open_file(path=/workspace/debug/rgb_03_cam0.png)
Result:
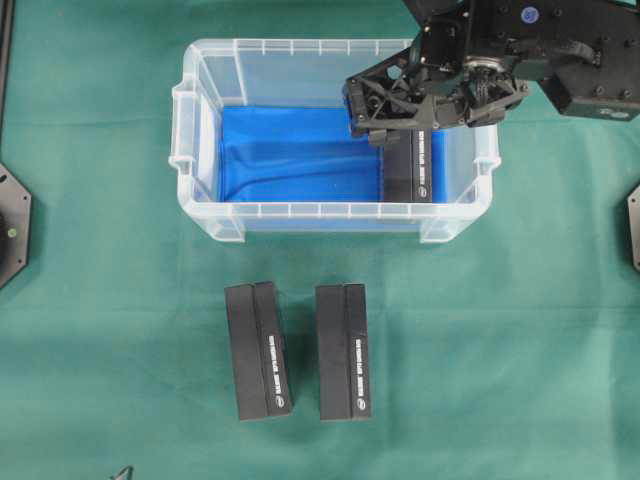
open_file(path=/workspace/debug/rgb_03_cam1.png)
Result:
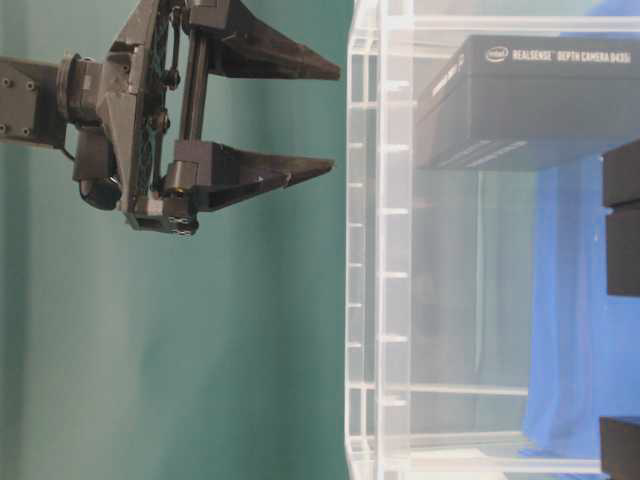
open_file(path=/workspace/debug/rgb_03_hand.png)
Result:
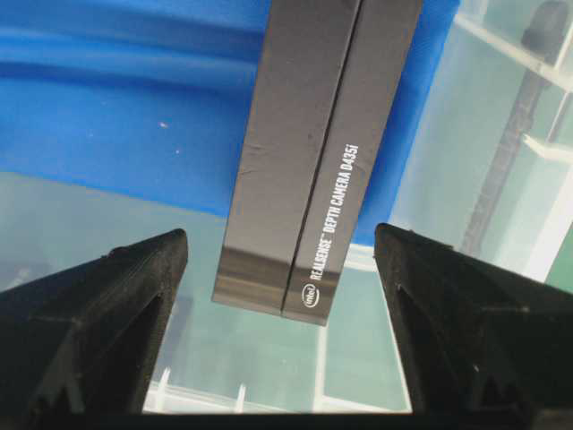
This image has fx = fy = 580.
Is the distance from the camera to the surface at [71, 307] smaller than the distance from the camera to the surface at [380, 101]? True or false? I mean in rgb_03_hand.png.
True

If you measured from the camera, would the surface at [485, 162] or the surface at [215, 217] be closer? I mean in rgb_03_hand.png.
The surface at [485, 162] sits closer.

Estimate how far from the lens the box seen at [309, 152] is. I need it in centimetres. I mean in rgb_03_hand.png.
I'd estimate 22.7 centimeters.

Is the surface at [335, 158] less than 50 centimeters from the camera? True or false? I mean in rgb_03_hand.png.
True

